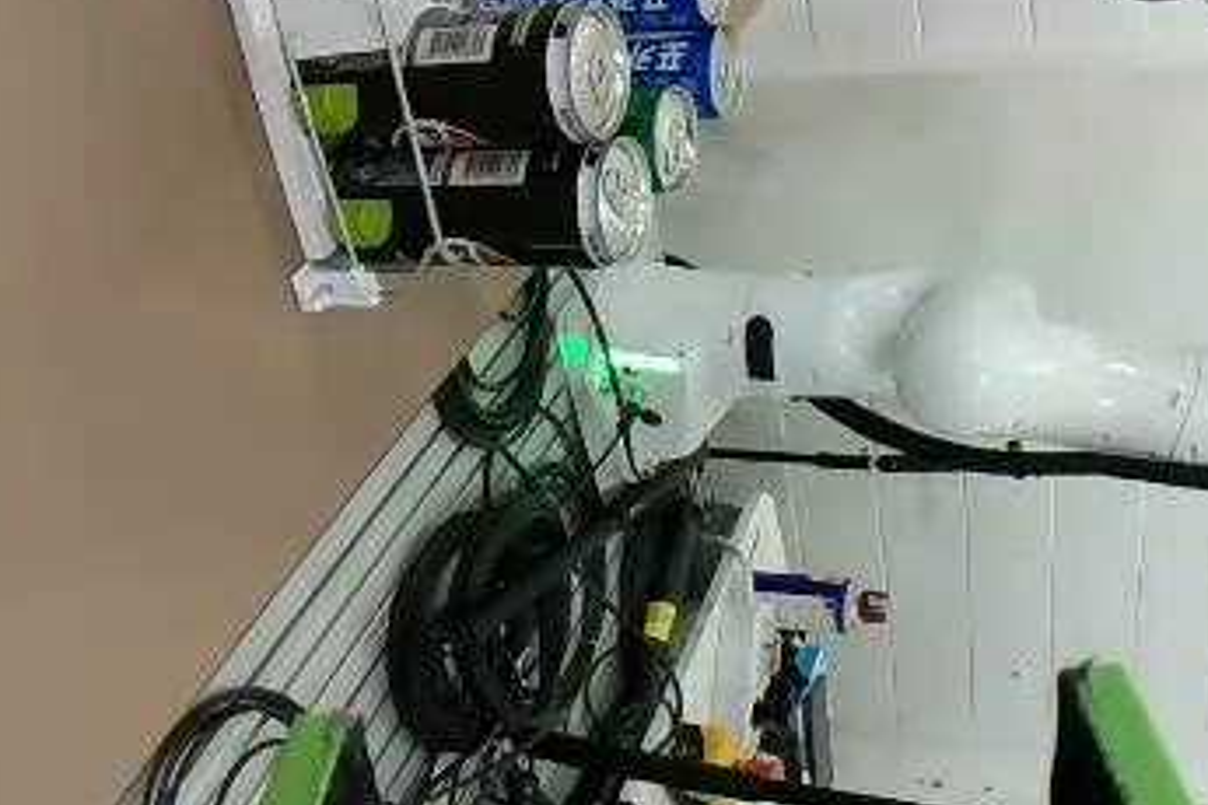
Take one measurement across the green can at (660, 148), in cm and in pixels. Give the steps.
Real size ≈ 4.6 cm
Endpoints: (660, 89), (660, 190)
Apparent size = 190 - 89 = 101 px
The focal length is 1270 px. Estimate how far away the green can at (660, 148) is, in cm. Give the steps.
Distance = focal length × real size / apparent size = 1270 × 4.6 / 101 = 57.8 cm
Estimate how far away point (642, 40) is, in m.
0.63
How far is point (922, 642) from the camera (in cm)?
284.9
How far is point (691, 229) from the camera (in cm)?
241.3
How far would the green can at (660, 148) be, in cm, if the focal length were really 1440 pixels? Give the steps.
Distance = focal length × real size / apparent size = 1440 × 4.6 / 101 = 65.6 cm
